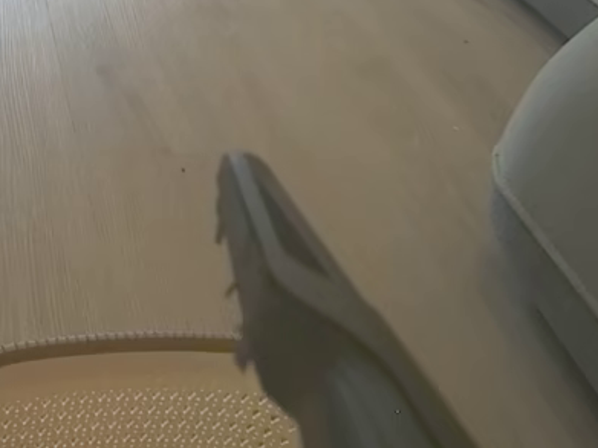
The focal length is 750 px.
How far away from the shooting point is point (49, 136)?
812 mm

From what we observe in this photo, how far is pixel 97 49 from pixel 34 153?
233mm

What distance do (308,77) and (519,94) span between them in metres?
0.321

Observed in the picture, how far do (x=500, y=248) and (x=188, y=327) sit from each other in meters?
0.385

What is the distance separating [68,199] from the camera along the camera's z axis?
75.7cm

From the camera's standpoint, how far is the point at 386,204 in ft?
2.997

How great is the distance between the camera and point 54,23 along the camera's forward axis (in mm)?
970

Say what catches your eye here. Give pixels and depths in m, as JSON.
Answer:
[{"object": "basket", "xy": [98, 438], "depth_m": 0.533}]

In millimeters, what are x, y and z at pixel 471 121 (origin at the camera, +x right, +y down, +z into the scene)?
(224, -142, 1090)

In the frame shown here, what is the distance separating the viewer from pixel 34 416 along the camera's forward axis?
1.604ft

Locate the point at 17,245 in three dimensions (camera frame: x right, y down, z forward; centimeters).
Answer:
(-26.9, 2.6, 69.8)

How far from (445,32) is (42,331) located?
2.824ft

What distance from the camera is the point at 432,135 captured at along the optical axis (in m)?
1.035

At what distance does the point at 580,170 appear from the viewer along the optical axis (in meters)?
0.708

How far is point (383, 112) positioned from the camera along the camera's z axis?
3.429 feet
